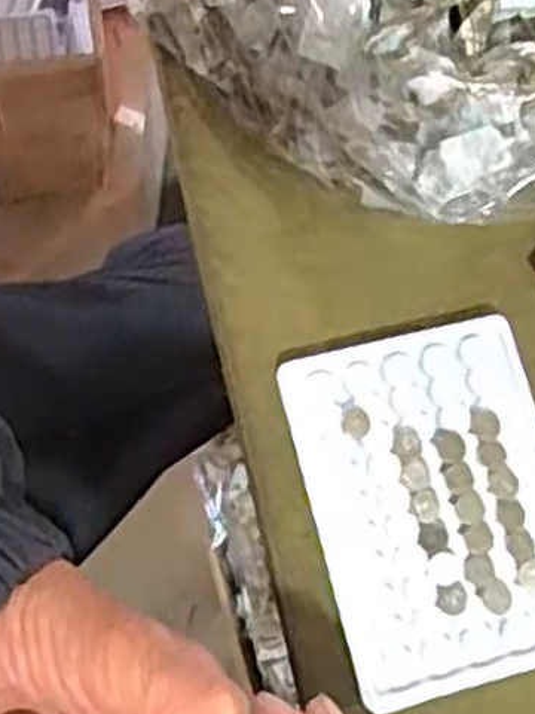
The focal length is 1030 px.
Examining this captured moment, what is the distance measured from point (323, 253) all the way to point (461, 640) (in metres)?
0.159

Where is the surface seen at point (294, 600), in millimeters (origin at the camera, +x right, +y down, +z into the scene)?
(10, 89, 381)

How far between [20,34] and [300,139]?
0.733 meters

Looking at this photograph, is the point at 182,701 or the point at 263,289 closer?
the point at 182,701

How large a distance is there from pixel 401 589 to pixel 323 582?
29mm

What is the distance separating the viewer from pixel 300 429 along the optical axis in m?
0.389

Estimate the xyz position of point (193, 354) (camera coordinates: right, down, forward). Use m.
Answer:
(-0.042, -0.001, 0.593)

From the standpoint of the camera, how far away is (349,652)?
376 millimetres

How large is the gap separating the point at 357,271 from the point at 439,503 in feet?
0.331

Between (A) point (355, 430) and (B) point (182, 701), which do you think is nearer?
(B) point (182, 701)

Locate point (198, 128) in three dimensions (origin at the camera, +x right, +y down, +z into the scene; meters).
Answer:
(-0.029, -0.094, 0.425)

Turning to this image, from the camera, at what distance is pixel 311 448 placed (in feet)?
1.273

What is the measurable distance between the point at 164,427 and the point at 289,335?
8.49 inches

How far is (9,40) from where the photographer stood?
102.6 centimetres

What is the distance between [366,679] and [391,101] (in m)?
0.209

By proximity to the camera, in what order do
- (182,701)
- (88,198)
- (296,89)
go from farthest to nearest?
(88,198) > (296,89) > (182,701)

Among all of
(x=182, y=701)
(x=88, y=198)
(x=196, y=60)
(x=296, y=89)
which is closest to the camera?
(x=182, y=701)

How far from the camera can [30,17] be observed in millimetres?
1009

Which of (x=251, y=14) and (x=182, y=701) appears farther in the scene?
(x=251, y=14)

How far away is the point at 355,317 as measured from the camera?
1.369 feet

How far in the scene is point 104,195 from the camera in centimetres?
121.1

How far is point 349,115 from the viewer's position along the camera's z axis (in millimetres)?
382

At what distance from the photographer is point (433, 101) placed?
1.158 ft
